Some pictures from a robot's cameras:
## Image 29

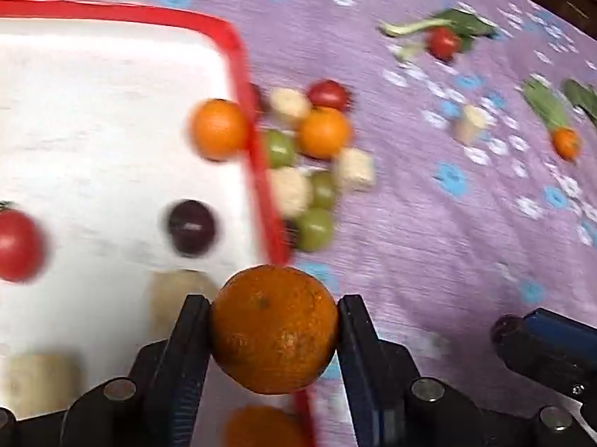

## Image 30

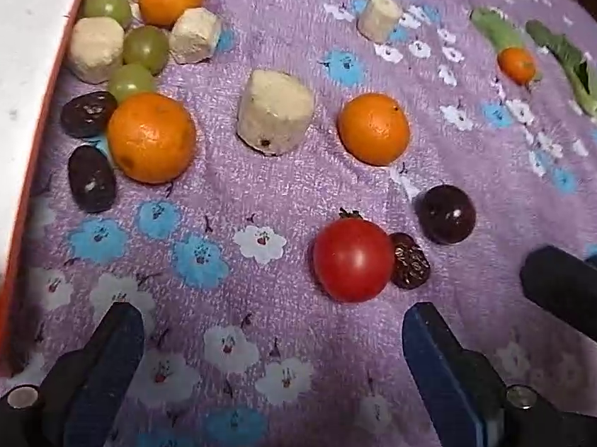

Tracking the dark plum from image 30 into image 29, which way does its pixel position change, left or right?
left
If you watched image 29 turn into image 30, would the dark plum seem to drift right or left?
right
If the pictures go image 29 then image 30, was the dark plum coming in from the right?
no
